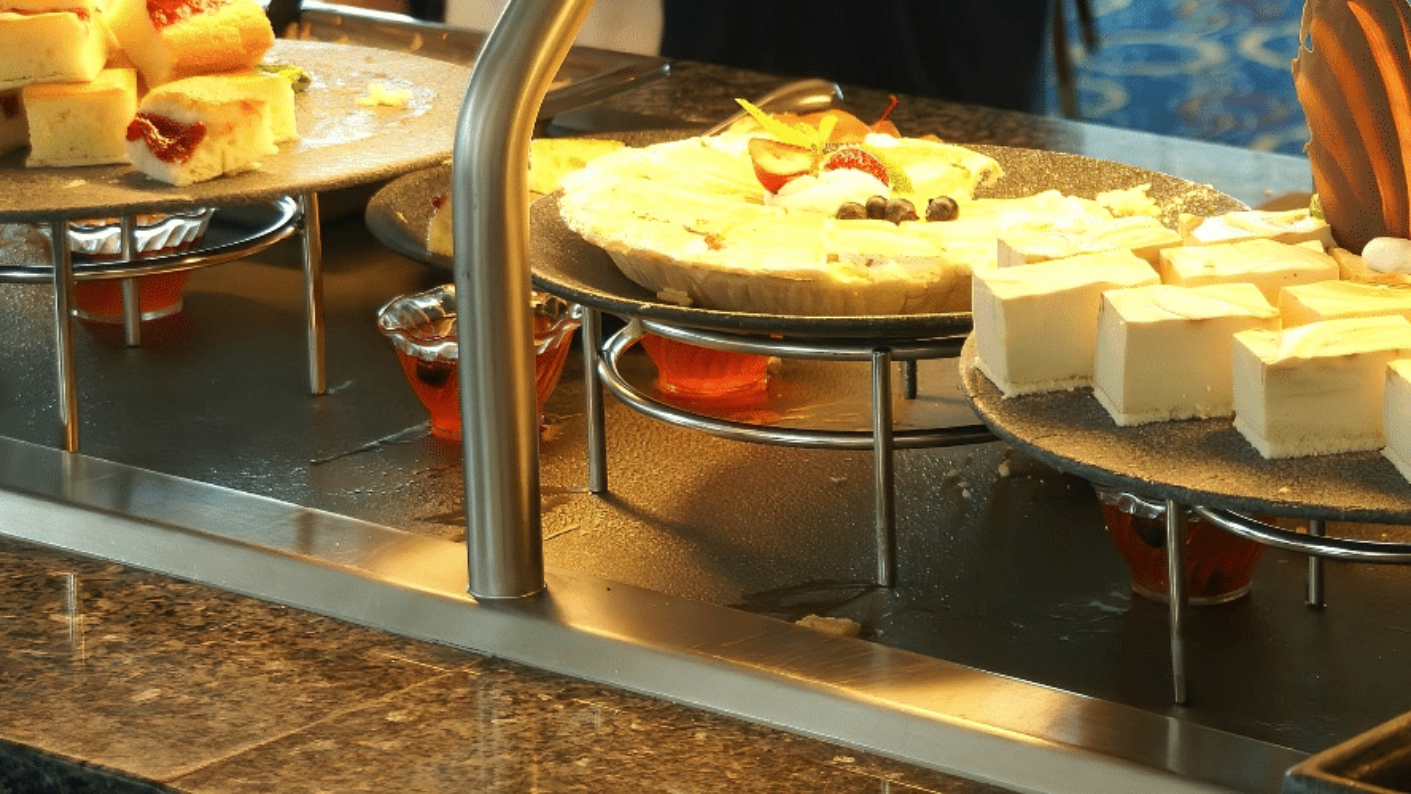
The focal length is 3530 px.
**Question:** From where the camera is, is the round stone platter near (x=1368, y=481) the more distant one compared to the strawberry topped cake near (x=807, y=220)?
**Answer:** no

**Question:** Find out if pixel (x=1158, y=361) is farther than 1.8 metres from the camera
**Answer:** no

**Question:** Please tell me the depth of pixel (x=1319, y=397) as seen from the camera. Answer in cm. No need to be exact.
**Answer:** Depth: 128 centimetres.

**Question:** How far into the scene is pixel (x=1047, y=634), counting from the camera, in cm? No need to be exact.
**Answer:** 144 centimetres or so.

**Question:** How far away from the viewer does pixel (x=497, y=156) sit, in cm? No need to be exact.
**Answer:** Roughly 134 centimetres.

